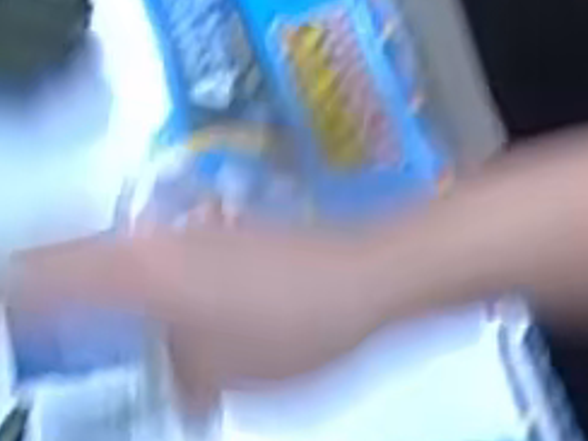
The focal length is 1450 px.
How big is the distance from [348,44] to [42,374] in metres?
0.196

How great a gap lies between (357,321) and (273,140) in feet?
0.775

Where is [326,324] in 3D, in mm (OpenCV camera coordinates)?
(9, 28, 394)

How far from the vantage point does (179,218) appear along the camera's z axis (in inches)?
24.62

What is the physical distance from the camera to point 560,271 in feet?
1.285

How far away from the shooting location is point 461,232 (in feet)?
1.276

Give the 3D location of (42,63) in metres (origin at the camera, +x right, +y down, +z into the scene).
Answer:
(-0.107, -0.067, 0.611)

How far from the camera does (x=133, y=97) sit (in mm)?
840

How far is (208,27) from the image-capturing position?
0.648 metres

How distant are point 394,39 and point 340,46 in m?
0.023

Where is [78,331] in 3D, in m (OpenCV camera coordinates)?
(-0.089, 0.046, 0.596)

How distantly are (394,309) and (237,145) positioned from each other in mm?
238

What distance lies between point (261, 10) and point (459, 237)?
28.9 centimetres

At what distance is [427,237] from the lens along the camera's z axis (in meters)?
0.390

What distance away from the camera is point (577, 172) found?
1.265ft

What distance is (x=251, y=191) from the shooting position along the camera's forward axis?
62.1cm

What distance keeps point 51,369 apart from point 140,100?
276 millimetres

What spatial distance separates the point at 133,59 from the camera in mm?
825
